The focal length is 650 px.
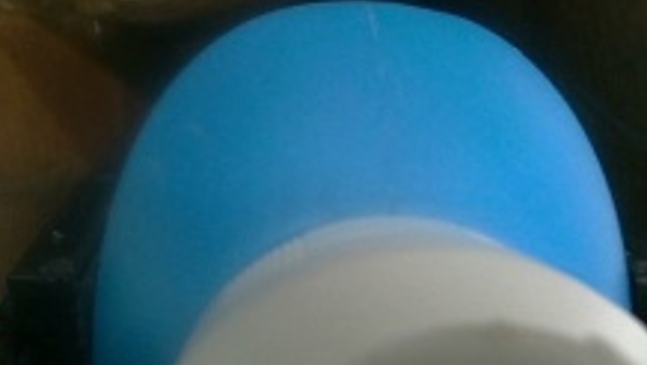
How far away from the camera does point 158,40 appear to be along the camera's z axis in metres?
0.18

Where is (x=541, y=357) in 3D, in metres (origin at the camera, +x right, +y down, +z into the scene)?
(0.019, 0.016, 0.060)

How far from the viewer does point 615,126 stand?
0.09 metres

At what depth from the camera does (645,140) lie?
88mm

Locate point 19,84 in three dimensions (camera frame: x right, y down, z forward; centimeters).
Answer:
(-5.3, -1.7, 10.6)

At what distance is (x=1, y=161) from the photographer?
9.4 cm

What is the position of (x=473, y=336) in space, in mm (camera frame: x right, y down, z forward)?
(13, 14, 59)

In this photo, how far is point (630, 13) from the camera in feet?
0.30

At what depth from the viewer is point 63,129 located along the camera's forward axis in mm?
115

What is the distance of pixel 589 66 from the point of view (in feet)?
0.33

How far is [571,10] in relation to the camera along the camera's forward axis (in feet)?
0.36

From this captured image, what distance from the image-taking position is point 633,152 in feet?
0.29
